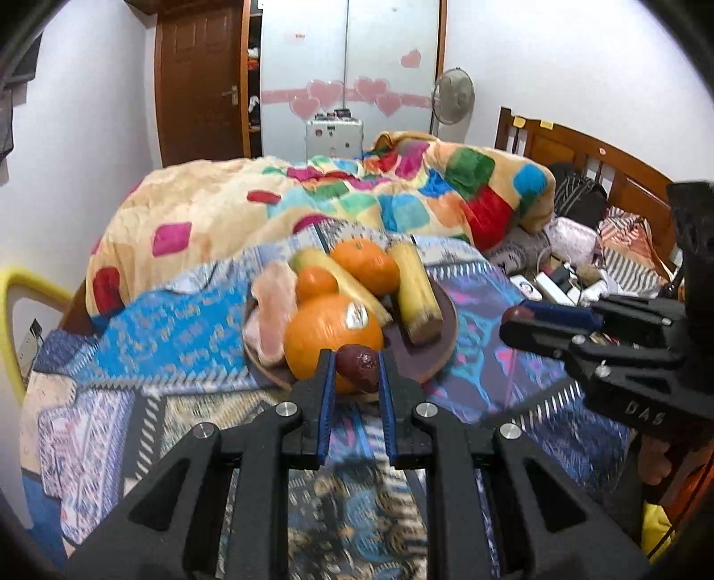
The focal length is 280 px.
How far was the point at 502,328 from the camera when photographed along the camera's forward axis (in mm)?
140

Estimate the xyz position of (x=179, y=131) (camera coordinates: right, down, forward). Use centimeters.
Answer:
(-162.6, -142.3, 180.3)

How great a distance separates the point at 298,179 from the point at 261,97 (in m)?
1.280

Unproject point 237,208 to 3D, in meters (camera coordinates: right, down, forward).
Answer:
(-0.252, -0.166, 0.520)

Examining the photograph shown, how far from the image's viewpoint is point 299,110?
5.381 feet

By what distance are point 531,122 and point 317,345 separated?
166.0 cm

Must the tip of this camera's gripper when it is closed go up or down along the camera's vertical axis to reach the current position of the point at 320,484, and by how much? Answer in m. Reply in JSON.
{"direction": "down", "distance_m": 0.088}

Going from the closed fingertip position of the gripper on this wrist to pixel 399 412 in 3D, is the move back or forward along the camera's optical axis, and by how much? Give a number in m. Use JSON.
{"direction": "back", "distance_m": 0.052}

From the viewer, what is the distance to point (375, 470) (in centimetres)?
14.8

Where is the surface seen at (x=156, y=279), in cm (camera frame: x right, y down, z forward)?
(-39.2, -1.7, 42.9)

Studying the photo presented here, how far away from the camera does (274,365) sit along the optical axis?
0.636 feet

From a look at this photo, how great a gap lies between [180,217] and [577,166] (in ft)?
5.168

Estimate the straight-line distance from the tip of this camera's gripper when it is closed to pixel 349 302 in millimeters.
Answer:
51

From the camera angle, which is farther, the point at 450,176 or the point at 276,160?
the point at 276,160

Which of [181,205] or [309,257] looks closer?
[309,257]

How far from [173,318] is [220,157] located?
8.058 ft

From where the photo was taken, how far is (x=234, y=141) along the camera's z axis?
2.042 m

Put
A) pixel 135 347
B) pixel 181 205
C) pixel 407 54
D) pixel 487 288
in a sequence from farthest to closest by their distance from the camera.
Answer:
pixel 407 54, pixel 181 205, pixel 487 288, pixel 135 347

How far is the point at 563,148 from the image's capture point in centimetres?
95.4

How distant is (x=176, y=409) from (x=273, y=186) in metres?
0.634

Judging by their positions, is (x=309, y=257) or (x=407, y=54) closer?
(x=309, y=257)

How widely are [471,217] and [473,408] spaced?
1.725ft

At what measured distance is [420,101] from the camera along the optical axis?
1.792 m

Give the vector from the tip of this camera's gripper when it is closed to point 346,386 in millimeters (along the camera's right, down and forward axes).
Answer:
(-7, 26, 31)

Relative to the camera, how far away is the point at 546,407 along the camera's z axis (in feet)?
0.573

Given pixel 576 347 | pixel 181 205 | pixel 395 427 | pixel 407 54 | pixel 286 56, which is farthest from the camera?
pixel 407 54

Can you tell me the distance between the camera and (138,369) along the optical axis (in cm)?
19.4
